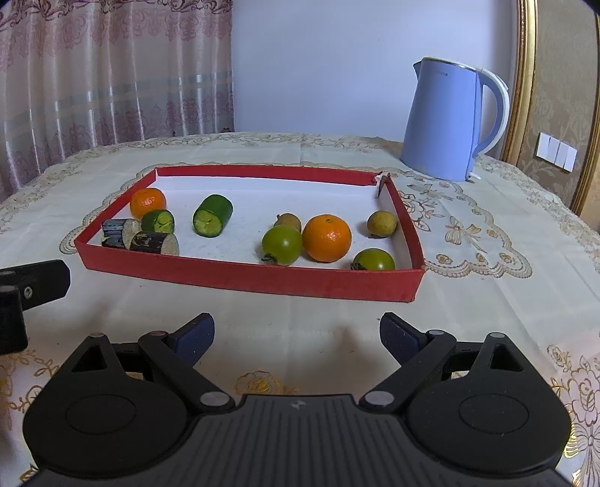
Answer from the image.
1. Does pixel (256, 183) lie beyond 20 cm of the camera?
Yes
2. Between pixel (419, 270) and pixel (514, 87), how far is it? Use cm. Answer in a sentence.
The segment joining pixel (514, 87) and pixel (419, 270) has a length of 92 cm.
3. Pixel (119, 187) is further than pixel (419, 270) by how much? Use cm. Answer in a sentence.
Relative to the camera, pixel (119, 187) is deeper than pixel (419, 270) by 19 cm.
4. depth of pixel (285, 146)
Use cm. Answer in a sentence.
In this image, the depth of pixel (285, 146) is roughly 54 cm.
5. Is pixel (514, 87) or pixel (403, 218) the nearer one? Answer in a sentence.
When pixel (514, 87) and pixel (403, 218) are compared by distance to the camera, the closer is pixel (403, 218).
